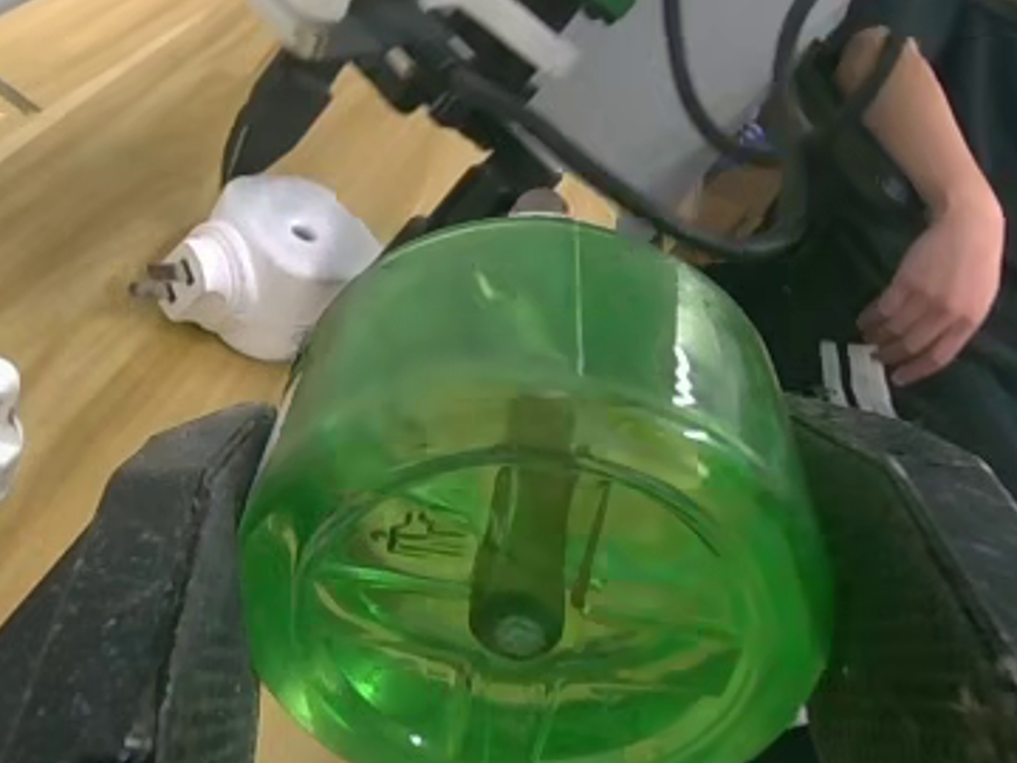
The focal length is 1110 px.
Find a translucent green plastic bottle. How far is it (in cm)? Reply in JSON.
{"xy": [535, 580], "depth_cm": 8.1}
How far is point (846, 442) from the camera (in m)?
0.082
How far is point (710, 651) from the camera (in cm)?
8.3
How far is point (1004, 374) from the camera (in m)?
1.010
